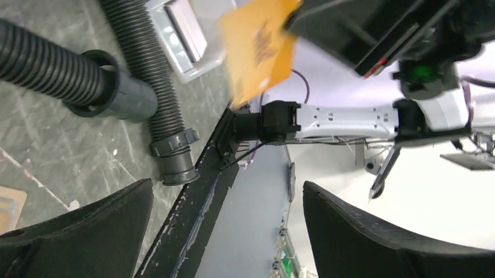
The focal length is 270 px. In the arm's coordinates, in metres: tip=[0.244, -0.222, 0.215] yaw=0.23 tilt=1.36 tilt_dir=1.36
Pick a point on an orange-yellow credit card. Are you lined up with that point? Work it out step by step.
Orange-yellow credit card: at (257, 42)
Going straight down, the gripper lands at: (21, 191)
Error right in the image ≈ 0.013 m
Error up in the image ≈ 0.091 m
Image right, in the arm's axes = (cos(yaw), sin(yaw)) = (cos(0.23), sin(0.23)) = (0.974, 0.228)
Image up, in the arm's axes = (-sin(yaw), cos(yaw)) = (-0.228, 0.974)
Move = error right × image right + error up × image up = 0.013 × (0.974, 0.228) + 0.091 × (-0.228, 0.974) = (-0.008, 0.092) m
New position = tip + move = (0.244, -0.222) + (-0.008, 0.092) = (0.236, -0.130) m
Distance to move = √((-0.008)² + 0.092²) = 0.092 m
Lined up (within 0.02 m)? 0.092 ≥ 0.02, so no
